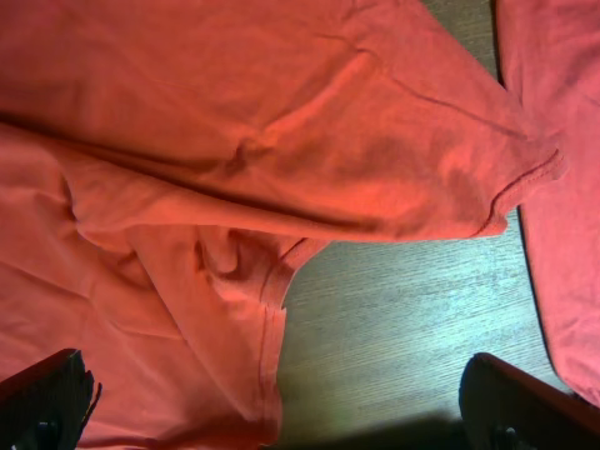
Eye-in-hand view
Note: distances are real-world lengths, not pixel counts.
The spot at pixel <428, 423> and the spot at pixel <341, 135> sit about 0.24 m from each other.
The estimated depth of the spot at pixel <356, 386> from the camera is 0.32 m.
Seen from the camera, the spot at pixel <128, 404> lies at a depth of 0.30 m.
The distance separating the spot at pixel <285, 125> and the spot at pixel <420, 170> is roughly 0.09 m.
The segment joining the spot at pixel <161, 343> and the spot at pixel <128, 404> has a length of 0.06 m.
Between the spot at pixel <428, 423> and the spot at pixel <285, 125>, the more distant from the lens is the spot at pixel <428, 423>.
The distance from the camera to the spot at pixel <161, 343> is 0.29 m.
